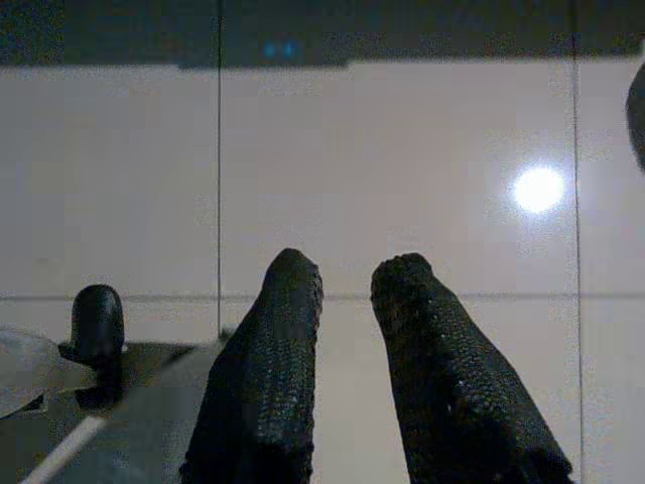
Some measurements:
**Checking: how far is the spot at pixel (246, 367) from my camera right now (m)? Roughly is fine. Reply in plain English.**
The distance from the camera to the spot at pixel (246, 367) comes out to 0.06 m.

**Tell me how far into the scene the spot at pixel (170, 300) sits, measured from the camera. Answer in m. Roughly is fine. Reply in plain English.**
The distance from the camera to the spot at pixel (170, 300) comes out to 0.62 m.

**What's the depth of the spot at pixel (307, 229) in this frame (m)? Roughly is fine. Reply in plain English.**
Seen from the camera, the spot at pixel (307, 229) lies at a depth of 0.62 m.

